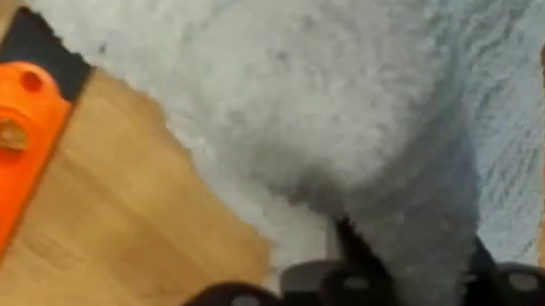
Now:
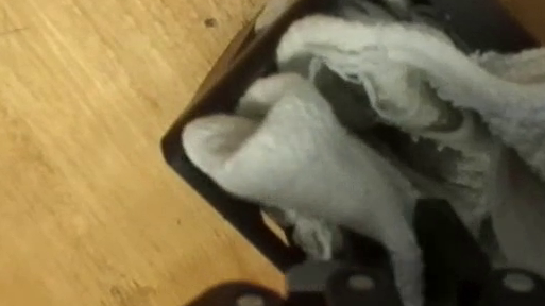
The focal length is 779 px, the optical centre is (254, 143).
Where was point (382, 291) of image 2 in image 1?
on the gripper
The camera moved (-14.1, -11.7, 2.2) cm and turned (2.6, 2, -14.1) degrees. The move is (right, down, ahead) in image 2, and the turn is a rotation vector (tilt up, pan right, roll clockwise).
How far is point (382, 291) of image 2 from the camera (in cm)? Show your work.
In image 1: it moves with the camera, so can't triangulate
Depth by eye ~ 12.5 cm
